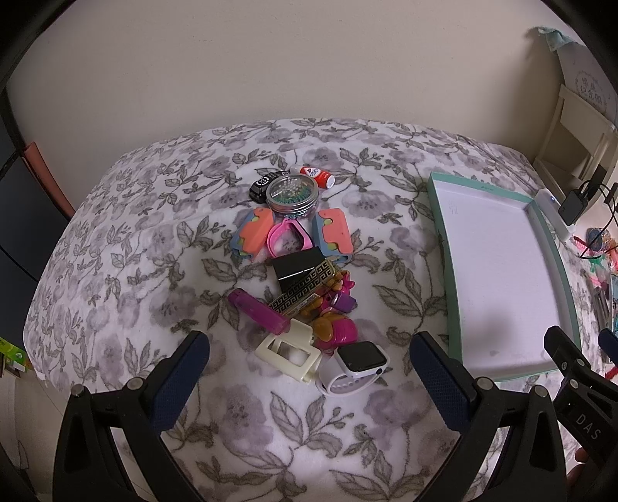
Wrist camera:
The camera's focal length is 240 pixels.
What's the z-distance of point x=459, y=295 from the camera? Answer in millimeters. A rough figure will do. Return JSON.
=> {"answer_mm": 231}
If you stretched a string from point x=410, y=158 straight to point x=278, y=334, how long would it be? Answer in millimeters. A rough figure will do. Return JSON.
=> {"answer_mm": 373}
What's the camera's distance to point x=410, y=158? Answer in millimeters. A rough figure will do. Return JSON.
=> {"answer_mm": 372}
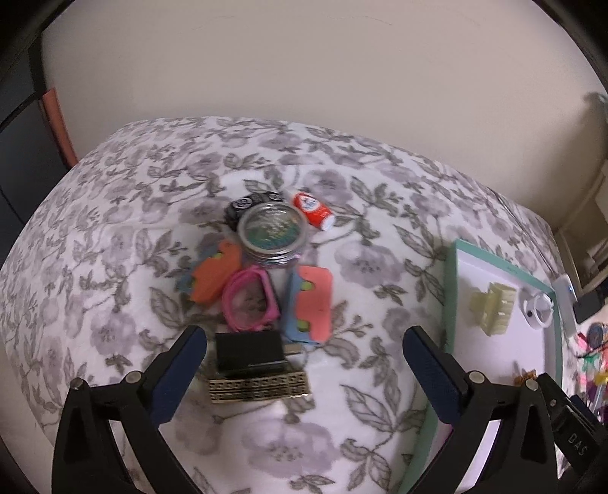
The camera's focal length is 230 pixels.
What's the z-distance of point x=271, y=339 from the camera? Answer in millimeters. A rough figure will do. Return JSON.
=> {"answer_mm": 161}
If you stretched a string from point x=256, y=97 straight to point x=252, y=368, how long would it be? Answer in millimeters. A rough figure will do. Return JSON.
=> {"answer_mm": 512}
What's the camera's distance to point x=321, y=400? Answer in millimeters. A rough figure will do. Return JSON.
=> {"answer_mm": 169}
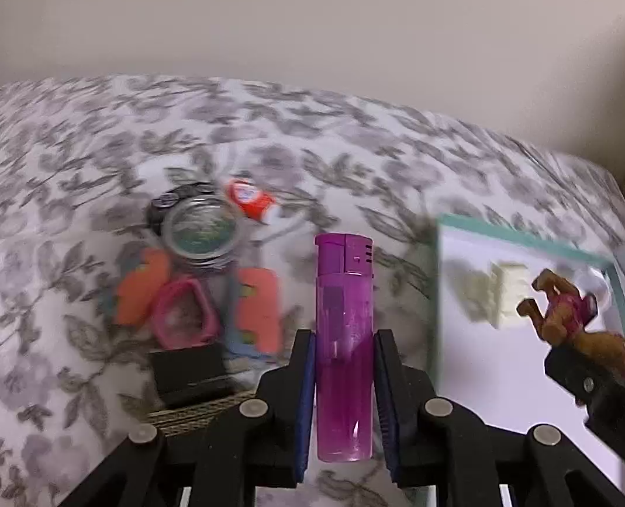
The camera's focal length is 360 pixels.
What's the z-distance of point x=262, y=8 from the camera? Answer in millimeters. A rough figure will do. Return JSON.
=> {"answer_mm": 419}
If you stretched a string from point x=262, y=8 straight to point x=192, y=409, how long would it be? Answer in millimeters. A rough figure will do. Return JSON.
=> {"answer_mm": 492}
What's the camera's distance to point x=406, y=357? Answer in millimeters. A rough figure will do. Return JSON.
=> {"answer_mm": 264}
